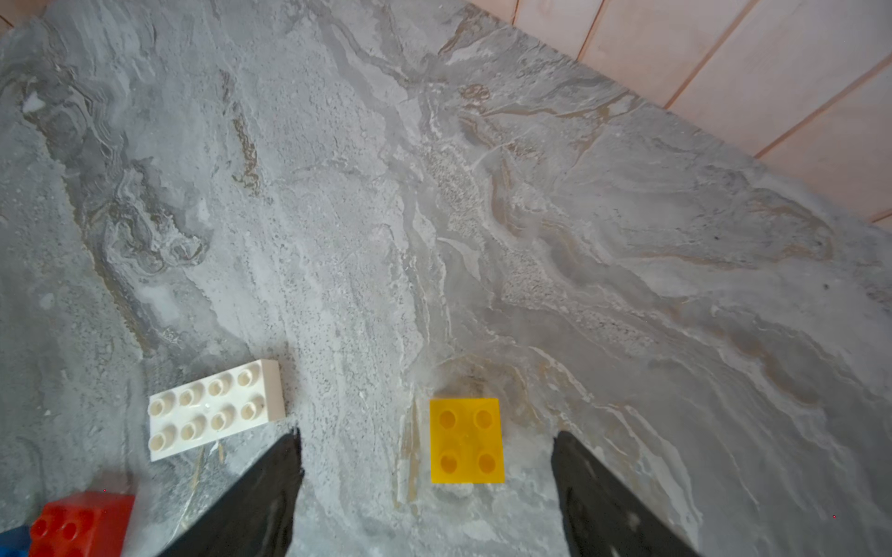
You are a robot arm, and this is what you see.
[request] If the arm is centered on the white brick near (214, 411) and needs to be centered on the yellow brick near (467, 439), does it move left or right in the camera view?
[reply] right
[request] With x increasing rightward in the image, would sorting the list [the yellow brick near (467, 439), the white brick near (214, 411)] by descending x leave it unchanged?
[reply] yes
